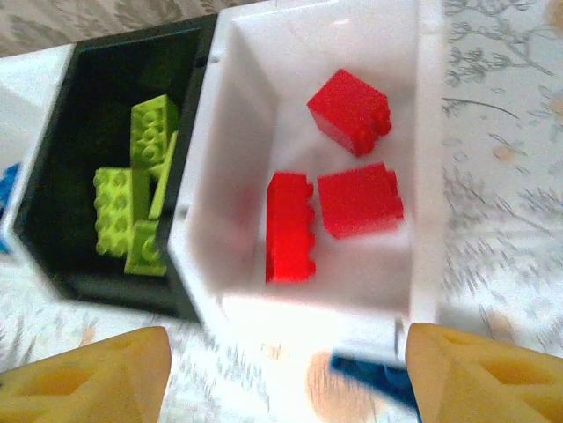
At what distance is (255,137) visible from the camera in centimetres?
23.2

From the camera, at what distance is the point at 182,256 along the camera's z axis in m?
0.169

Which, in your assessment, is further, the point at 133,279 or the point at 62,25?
the point at 62,25

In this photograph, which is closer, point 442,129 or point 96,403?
point 96,403

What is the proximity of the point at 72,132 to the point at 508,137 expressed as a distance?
283 millimetres

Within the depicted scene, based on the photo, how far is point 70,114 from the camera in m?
0.236

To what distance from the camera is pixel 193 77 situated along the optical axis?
7.66 inches

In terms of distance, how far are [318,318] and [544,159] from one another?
0.156m

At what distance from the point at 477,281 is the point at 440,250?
0.080 metres

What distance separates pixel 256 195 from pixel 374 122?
0.293 ft

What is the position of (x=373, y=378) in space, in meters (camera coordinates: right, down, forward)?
(0.045, 0.084, 0.171)

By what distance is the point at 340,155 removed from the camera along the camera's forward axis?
0.762ft

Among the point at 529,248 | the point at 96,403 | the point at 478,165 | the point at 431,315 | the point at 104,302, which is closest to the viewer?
the point at 96,403

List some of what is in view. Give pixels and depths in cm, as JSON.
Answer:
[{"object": "white bin", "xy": [428, 176], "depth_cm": 13.5}]

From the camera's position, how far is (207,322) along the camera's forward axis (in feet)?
0.635

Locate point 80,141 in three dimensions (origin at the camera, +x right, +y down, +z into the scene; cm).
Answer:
(-14.5, -5.0, 24.3)

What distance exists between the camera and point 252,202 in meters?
0.230

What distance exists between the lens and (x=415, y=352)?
0.088m
